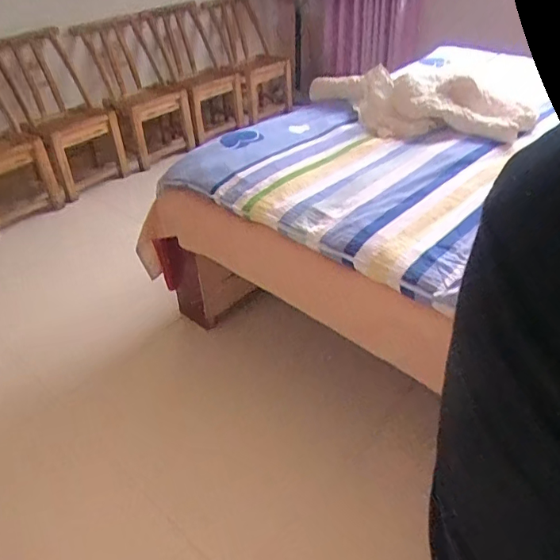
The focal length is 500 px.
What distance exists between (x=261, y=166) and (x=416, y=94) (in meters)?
0.614

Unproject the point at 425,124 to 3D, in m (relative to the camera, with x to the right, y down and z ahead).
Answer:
(0.480, -0.511, 1.642)

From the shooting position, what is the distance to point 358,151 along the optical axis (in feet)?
5.233

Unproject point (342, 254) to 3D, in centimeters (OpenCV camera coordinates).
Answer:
(14.6, -6.0, 116.5)

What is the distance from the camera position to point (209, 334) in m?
1.907

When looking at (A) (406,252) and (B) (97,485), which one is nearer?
(A) (406,252)

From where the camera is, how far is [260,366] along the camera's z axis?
1971 mm

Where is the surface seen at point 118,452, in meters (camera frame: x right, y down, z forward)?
(-0.591, 0.631, 1.822)

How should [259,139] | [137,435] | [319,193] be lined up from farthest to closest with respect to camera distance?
[137,435] → [259,139] → [319,193]

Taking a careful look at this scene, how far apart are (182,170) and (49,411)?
928 millimetres

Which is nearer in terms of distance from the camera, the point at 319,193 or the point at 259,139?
the point at 319,193

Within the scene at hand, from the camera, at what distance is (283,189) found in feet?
4.528

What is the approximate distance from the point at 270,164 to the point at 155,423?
105.9 cm

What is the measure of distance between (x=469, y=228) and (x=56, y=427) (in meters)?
1.462

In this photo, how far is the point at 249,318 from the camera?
1.935 metres

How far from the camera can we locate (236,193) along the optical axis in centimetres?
142.1

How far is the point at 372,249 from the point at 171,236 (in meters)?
0.790

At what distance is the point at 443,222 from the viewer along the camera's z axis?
48.09 inches

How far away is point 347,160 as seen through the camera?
1554 mm

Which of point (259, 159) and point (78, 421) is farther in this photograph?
point (78, 421)

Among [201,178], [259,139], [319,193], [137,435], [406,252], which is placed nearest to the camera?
[406,252]

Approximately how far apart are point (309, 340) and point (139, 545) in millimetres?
872

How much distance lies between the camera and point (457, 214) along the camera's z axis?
1242mm
